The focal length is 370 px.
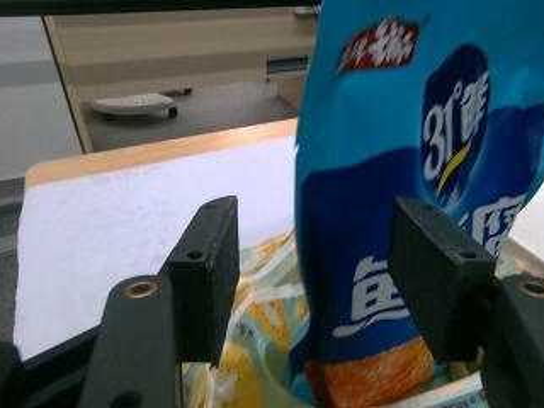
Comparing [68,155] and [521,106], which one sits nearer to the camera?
[521,106]

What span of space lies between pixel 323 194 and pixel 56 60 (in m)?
1.427

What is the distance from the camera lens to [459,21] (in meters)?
0.126

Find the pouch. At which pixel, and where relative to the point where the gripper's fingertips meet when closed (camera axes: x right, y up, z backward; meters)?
[427,128], offset (0.046, 0.036, -0.022)

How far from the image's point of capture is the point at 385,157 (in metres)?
0.129

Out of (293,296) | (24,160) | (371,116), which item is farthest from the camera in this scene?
(24,160)

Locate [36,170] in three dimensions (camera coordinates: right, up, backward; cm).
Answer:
(-31.8, 4.5, -50.0)

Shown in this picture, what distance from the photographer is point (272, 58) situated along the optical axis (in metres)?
1.602

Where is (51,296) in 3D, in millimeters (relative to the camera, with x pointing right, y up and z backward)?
(-189, -79, -317)

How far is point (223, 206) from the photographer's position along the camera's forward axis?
3.84 inches

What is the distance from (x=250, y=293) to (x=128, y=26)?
1.374m

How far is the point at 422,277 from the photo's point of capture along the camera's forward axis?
0.084 metres

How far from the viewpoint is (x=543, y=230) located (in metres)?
0.416

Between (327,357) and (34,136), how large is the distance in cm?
149.0

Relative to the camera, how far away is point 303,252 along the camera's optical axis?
129 mm

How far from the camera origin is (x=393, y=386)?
19.0 cm

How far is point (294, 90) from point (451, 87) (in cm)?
208.2

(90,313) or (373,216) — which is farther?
(90,313)
